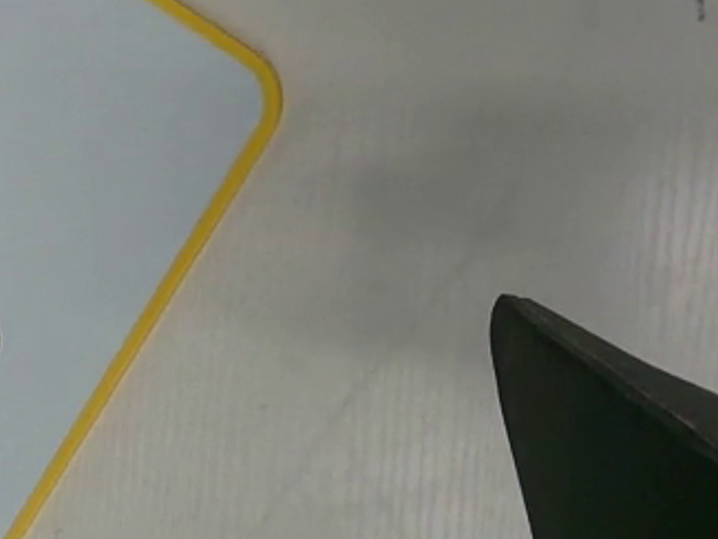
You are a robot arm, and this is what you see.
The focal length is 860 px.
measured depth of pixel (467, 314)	30 centimetres
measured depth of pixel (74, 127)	32 centimetres
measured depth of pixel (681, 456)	9 centimetres
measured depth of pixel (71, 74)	32 centimetres
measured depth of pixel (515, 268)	30 centimetres
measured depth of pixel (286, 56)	30 centimetres
